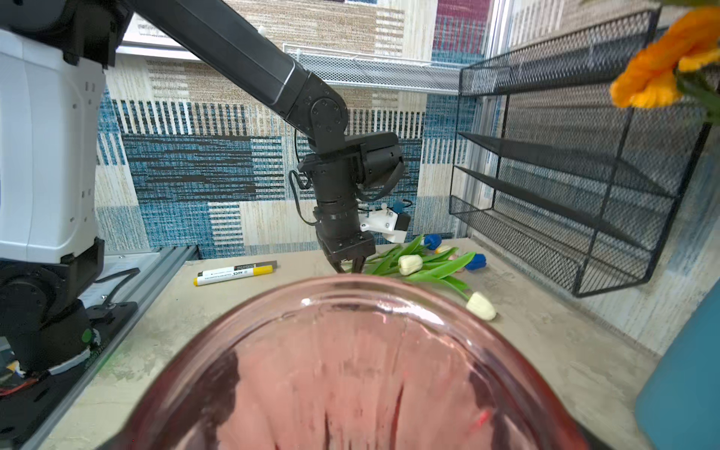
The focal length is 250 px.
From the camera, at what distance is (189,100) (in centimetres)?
53.4

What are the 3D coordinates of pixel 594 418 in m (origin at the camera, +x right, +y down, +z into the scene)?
(0.256, 0.197, 0.270)

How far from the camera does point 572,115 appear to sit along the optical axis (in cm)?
46.1

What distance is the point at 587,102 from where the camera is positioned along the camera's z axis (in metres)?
0.437

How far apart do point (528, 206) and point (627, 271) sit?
20.9cm

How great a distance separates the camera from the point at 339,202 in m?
0.330

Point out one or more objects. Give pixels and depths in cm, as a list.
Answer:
- marker (233, 273): 49.4 cm

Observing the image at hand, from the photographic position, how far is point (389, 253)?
0.563 metres

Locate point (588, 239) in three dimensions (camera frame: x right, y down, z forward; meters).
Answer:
(0.410, 0.030, 0.446)

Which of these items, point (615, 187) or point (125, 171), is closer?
point (615, 187)

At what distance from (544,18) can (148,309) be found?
0.878m

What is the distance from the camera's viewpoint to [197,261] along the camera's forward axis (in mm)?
555

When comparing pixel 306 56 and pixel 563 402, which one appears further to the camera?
pixel 306 56

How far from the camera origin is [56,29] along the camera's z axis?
22.1 cm

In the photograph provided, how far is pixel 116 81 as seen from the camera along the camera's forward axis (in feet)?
1.633

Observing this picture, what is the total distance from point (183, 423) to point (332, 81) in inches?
22.07

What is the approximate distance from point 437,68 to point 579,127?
0.300 m

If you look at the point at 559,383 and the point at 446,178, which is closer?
the point at 559,383
